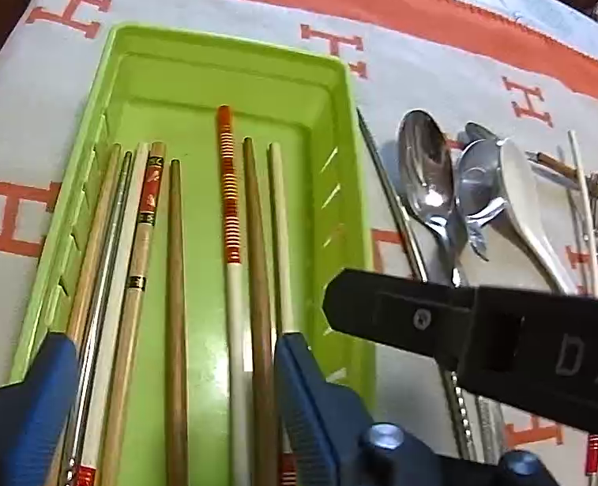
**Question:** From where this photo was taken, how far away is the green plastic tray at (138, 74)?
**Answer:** Around 227 millimetres.

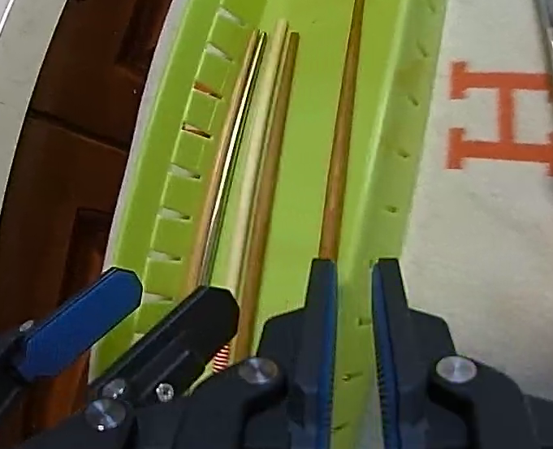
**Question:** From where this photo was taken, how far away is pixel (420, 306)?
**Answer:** Around 179 millimetres.

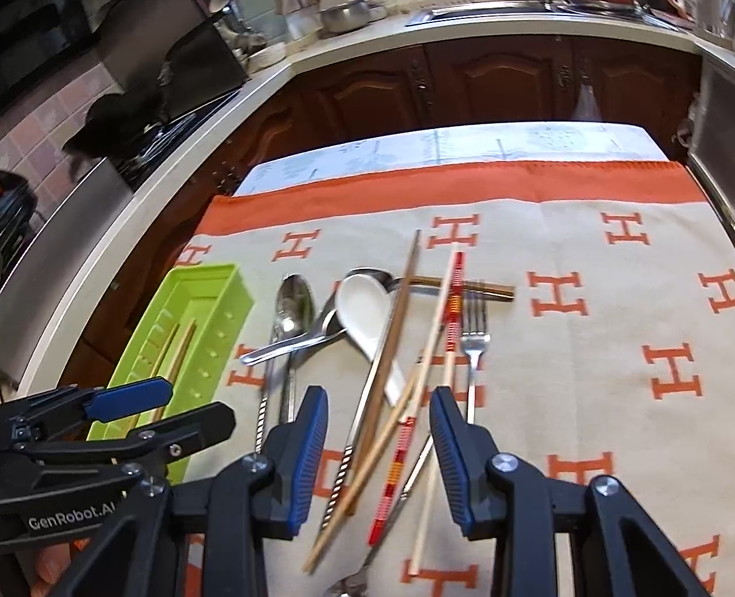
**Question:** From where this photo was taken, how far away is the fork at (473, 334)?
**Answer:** Around 250 millimetres.

